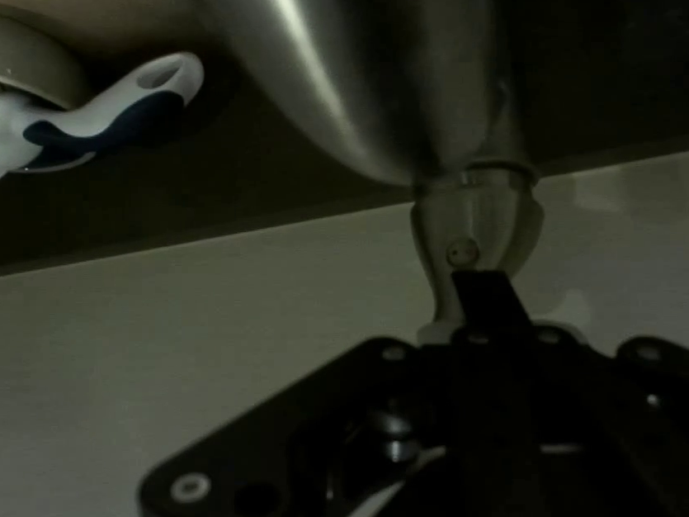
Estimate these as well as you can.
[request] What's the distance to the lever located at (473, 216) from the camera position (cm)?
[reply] In camera coordinates, the lever located at (473, 216) has a depth of 21.0 centimeters.
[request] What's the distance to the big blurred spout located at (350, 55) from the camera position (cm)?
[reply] In camera coordinates, the big blurred spout located at (350, 55) has a depth of 7.2 centimeters.
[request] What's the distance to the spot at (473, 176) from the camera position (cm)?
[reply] In camera coordinates, the spot at (473, 176) has a depth of 21.4 centimeters.
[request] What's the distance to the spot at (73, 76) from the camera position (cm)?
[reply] In camera coordinates, the spot at (73, 76) has a depth of 35.5 centimeters.
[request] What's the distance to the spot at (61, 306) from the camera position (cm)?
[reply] In camera coordinates, the spot at (61, 306) has a depth of 43.7 centimeters.
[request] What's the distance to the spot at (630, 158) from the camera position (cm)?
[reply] In camera coordinates, the spot at (630, 158) has a depth of 30.2 centimeters.
